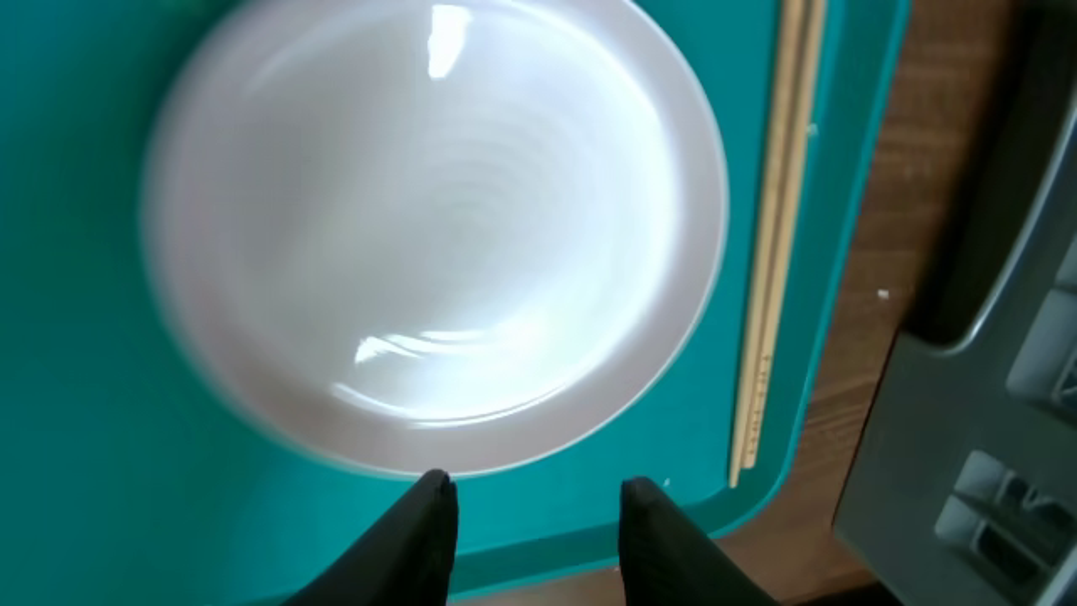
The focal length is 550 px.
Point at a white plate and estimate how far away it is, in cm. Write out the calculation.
Position in the image: (440, 191)
Edges: (145, 237), (724, 237)
Apparent size = 724 − 145 = 579 px
Actual size ≈ 19.8 cm
Distance = focal length × actual size / apparent size = 550 × 19.8 / 579 = 18.8 cm
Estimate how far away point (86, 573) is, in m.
0.221
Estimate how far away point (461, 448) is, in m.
0.226
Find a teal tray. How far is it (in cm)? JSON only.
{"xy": [165, 510], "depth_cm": 21.6}
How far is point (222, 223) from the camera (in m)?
0.169
